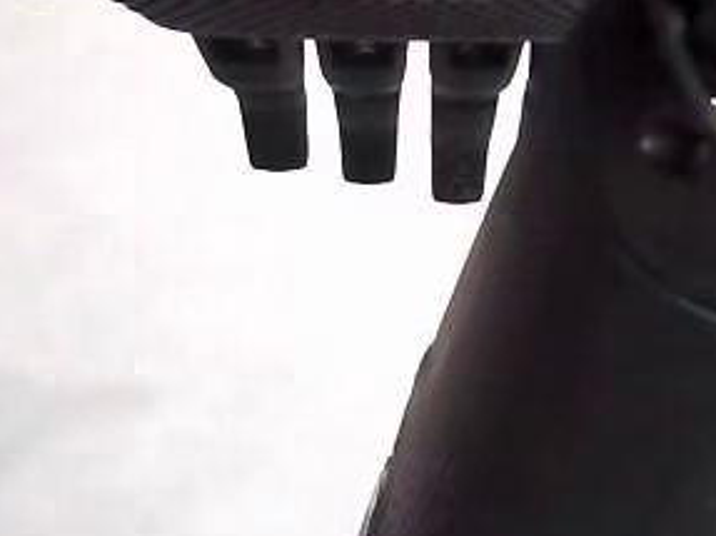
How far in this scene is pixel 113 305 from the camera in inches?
22.73

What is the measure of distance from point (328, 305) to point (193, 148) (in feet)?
0.575

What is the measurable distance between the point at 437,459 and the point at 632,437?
2.2 centimetres

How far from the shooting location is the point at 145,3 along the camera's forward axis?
0.088 m

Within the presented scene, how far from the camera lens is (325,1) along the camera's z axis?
0.070m

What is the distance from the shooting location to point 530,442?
0.065 metres

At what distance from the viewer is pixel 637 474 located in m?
0.061

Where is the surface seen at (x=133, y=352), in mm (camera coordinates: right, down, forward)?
(-155, 58, 561)

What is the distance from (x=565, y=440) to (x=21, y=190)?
2.121 ft

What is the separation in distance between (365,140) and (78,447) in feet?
1.490

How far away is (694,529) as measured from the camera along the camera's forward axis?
0.206 feet

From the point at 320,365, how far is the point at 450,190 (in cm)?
33.0

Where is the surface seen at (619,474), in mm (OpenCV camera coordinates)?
(22, 17, 62)

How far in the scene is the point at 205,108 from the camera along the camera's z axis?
23.61 inches

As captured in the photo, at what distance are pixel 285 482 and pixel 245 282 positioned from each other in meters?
0.138

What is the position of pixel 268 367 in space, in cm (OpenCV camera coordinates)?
(-5.8, 6.5, 52.1)

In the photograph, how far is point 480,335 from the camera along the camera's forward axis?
0.219 ft

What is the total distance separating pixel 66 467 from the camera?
21.81 inches
